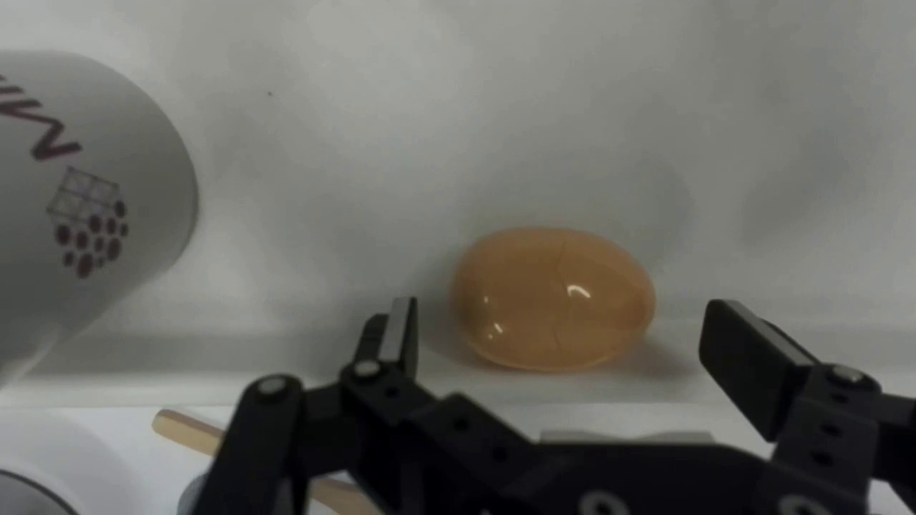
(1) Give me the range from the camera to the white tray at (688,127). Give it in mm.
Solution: 169 millimeters
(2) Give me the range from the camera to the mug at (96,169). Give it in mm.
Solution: 135 millimeters
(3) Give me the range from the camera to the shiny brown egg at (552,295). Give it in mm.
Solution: 151 millimeters
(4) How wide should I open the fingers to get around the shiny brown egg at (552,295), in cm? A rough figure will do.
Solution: 4 centimeters
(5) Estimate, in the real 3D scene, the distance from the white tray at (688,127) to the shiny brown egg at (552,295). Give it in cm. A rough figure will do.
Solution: 7 centimeters
